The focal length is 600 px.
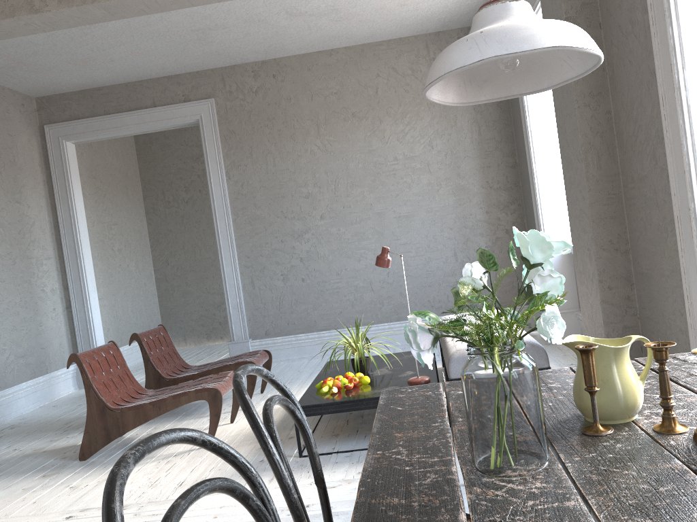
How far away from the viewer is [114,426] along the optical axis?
155 inches

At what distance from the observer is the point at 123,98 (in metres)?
6.66

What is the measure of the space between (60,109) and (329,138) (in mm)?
3037

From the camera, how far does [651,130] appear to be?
2.87 m

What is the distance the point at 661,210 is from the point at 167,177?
7692 mm

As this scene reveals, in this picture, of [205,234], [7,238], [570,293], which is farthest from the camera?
[205,234]

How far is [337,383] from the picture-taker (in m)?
3.68

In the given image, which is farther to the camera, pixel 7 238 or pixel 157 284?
pixel 157 284

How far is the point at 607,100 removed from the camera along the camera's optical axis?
3353mm

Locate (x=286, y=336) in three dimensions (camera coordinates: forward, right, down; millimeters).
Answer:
(6613, -969, 825)

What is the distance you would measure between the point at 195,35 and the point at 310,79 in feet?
4.39

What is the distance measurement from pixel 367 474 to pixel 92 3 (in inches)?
138

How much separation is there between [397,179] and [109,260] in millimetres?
4052

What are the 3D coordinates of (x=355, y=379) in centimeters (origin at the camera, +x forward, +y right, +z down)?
(373, -12, 74)

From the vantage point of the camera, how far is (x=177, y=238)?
9079 millimetres

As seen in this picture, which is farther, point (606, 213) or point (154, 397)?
point (154, 397)

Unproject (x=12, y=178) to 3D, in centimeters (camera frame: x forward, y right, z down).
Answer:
(617, -370, -85)

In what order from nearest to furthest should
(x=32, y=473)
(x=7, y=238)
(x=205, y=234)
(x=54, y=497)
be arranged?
(x=54, y=497)
(x=32, y=473)
(x=7, y=238)
(x=205, y=234)

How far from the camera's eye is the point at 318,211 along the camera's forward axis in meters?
6.55

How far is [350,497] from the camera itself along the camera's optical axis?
2800mm

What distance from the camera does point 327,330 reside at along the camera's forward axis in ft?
21.6

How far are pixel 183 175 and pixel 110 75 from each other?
278 cm

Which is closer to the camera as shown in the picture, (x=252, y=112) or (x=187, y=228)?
(x=252, y=112)
